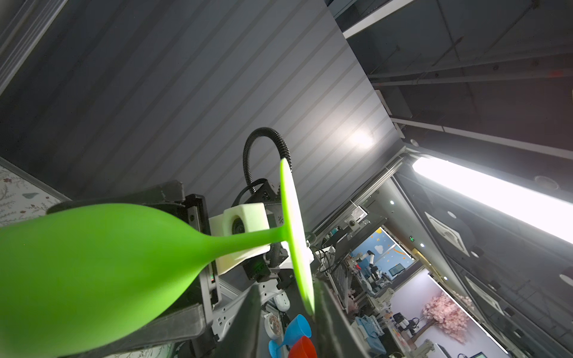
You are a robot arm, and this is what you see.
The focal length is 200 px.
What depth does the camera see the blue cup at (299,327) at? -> It's 773 millimetres away.
